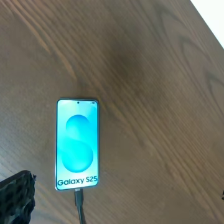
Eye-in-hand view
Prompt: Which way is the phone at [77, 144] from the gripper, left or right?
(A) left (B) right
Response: (A)

